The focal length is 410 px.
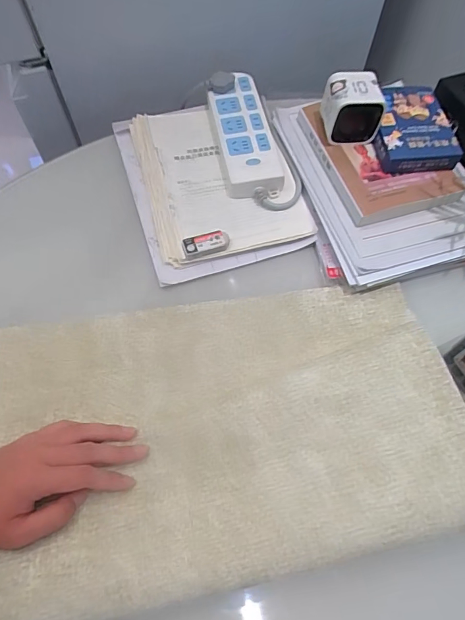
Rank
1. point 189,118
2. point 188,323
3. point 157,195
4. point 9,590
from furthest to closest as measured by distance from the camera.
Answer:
point 189,118
point 157,195
point 188,323
point 9,590

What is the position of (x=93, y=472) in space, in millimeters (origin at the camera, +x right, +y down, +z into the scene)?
(-127, 150, 379)

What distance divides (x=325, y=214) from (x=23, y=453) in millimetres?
440

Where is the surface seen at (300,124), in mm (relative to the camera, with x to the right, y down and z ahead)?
(96, -264, 588)

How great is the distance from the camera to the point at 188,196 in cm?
56.4

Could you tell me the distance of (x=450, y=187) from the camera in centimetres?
51.7

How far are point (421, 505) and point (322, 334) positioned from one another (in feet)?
0.652

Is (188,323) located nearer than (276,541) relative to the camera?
No

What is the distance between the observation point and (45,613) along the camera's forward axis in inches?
13.21

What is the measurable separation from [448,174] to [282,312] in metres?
0.281

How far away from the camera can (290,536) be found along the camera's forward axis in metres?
0.350

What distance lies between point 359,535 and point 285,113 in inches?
21.58

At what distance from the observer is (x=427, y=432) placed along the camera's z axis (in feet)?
1.252

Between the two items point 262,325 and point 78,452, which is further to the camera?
point 262,325

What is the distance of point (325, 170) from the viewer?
21.69 inches

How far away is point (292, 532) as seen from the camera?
0.351 meters

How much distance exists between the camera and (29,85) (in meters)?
0.635

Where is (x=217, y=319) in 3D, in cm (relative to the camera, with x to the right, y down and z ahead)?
(-1.9, 1.1, 49.4)

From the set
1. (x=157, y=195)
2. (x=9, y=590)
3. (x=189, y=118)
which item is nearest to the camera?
(x=9, y=590)

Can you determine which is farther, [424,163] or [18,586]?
[424,163]

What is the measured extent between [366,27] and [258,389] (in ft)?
2.179

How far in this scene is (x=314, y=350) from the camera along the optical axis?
474mm

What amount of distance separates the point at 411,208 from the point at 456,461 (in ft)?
1.012
